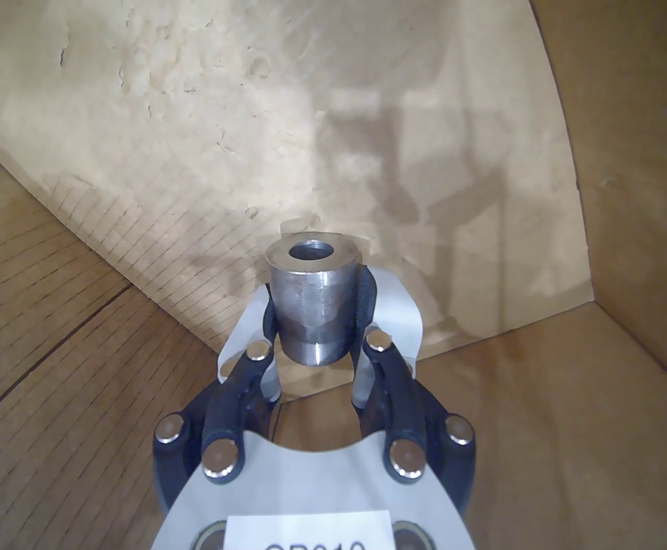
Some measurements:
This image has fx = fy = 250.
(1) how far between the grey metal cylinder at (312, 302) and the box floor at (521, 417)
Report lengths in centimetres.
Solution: 10.6 centimetres
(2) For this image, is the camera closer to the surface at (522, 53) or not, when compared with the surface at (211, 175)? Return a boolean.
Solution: true
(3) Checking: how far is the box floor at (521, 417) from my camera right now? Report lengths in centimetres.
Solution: 10.6 centimetres
